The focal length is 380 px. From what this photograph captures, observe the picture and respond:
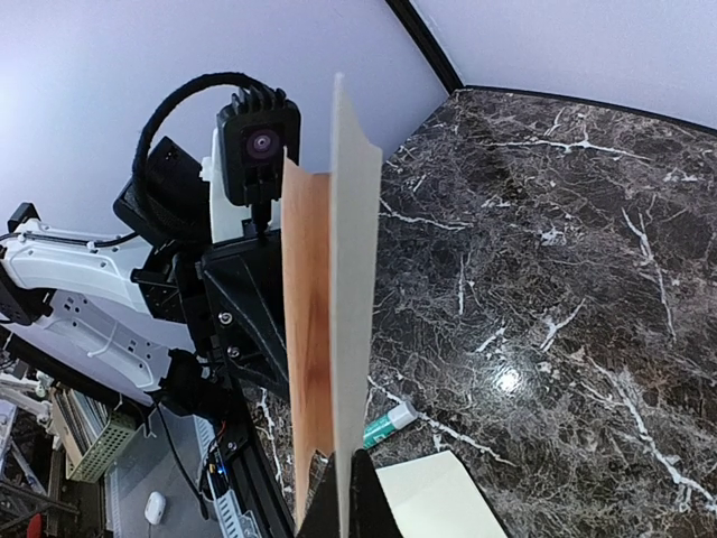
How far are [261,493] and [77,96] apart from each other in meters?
0.670

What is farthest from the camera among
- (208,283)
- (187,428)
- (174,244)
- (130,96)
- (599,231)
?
(187,428)

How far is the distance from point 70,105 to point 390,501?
0.724 m

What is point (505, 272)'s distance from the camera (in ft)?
1.389

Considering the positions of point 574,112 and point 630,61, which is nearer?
point 630,61

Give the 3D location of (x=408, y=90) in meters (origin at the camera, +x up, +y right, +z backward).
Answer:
(0.374, 0.125, -0.736)

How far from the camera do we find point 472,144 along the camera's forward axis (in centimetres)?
59.1

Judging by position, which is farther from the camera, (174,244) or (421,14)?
(421,14)

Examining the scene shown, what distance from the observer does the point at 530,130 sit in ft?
1.710

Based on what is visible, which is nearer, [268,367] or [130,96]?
[268,367]

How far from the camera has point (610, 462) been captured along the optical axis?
0.243 m

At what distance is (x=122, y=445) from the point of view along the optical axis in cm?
74.1

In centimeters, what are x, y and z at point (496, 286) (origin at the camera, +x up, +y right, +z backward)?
(-1.9, 17.1, -42.1)

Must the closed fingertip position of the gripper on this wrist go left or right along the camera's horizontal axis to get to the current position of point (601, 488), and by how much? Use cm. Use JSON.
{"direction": "right", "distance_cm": 20.9}

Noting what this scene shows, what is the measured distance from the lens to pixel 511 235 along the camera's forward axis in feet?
1.461

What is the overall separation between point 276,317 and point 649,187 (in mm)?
432

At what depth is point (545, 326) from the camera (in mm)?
356

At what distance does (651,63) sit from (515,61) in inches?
10.34

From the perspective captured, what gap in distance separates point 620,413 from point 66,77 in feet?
2.767

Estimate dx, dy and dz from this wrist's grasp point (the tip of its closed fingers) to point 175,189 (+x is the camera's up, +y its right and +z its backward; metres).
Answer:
(0.104, -0.113, -0.136)

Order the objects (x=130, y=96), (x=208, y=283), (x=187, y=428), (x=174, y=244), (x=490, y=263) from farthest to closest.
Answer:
1. (x=187, y=428)
2. (x=130, y=96)
3. (x=490, y=263)
4. (x=174, y=244)
5. (x=208, y=283)

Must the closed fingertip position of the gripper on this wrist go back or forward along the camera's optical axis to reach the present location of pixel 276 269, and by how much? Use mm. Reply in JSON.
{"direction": "forward", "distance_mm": 108}

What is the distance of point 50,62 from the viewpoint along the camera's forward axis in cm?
43.0

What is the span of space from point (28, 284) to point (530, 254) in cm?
55.6

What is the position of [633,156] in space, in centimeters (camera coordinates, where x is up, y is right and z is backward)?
(14.3, 35.9, -37.8)

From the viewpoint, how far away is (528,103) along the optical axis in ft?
1.829

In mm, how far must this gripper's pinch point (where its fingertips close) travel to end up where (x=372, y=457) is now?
338
